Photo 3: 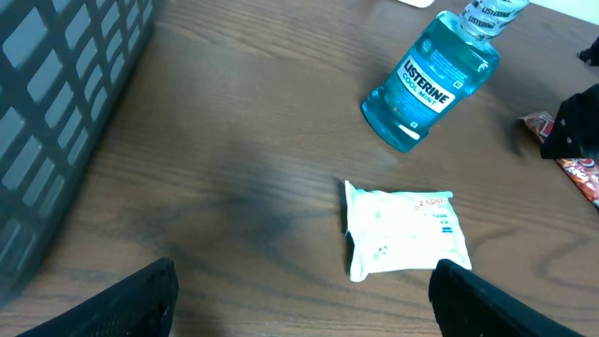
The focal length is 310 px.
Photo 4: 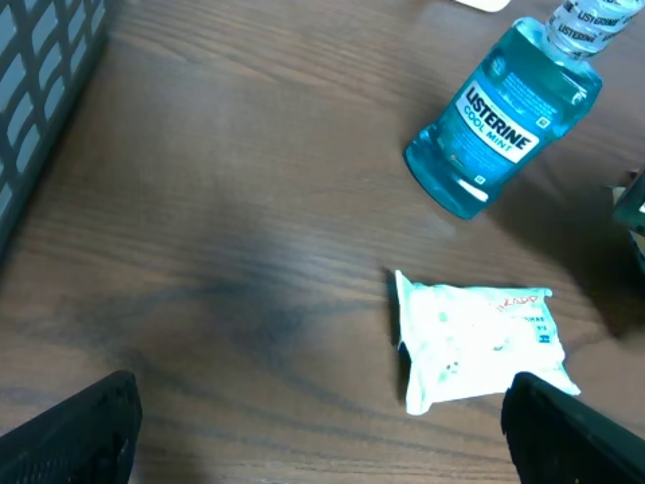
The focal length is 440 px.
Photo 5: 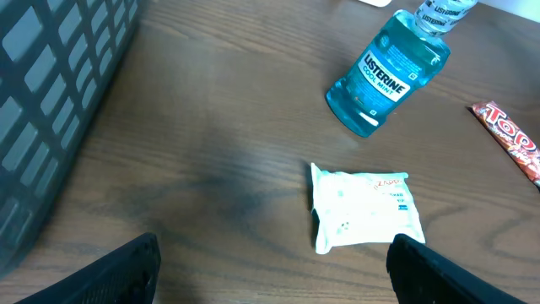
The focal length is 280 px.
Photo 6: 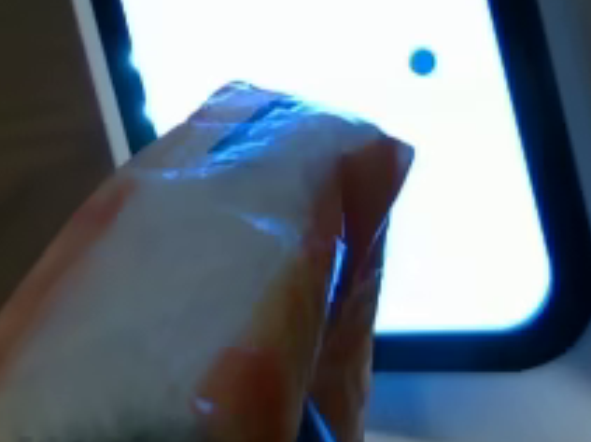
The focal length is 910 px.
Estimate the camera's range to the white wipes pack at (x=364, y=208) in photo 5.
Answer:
27.1 centimeters or so.
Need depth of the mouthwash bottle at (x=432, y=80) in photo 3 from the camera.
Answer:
Roughly 26.4 centimeters.
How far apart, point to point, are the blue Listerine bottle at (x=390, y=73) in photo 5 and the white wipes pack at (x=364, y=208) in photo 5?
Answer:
Best guess: 13.4 centimeters.
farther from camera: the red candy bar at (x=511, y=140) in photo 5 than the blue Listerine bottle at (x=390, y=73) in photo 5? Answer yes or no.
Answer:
Yes
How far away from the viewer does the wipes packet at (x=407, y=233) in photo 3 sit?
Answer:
The wipes packet at (x=407, y=233) in photo 3 sits about 27.0 centimeters away.
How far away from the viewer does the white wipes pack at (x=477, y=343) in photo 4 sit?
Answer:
It's 27.1 centimeters away.
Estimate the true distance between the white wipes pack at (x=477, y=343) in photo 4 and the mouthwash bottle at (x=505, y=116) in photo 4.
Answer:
That's roughly 14.0 centimeters.
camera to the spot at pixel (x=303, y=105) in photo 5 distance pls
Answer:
The camera is 34.2 centimeters from the spot at pixel (x=303, y=105) in photo 5.
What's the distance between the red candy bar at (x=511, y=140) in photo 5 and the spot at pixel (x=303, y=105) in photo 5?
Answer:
Best guess: 32.3 centimeters.
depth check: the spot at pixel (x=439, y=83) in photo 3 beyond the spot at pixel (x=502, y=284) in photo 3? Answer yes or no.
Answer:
No
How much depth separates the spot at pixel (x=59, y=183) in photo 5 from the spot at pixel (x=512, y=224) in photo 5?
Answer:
The spot at pixel (x=512, y=224) in photo 5 is farther by 13.2 centimeters.
